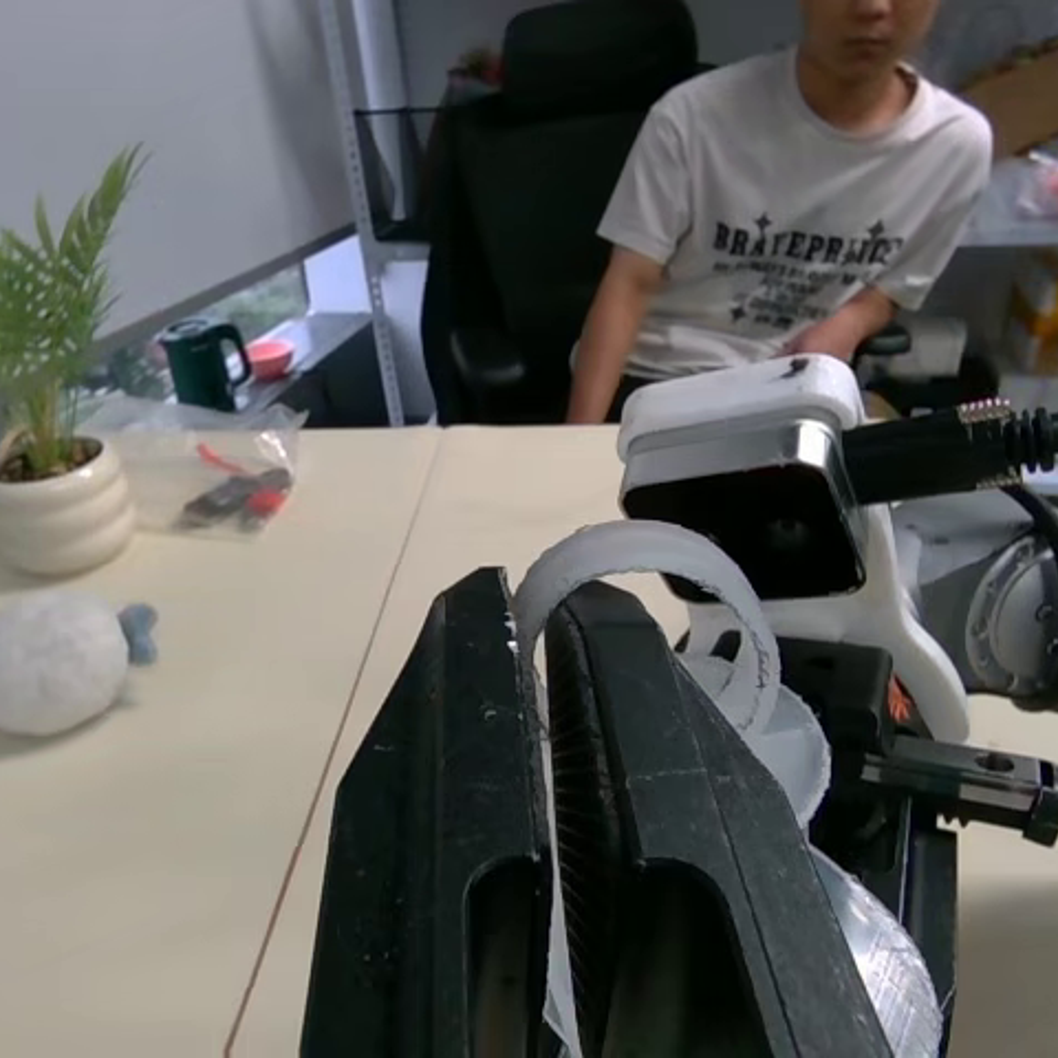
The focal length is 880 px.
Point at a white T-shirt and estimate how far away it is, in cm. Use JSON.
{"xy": [768, 210], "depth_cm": 106.4}
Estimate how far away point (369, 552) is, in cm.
60.8
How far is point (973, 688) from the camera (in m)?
0.259
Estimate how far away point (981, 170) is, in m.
1.049
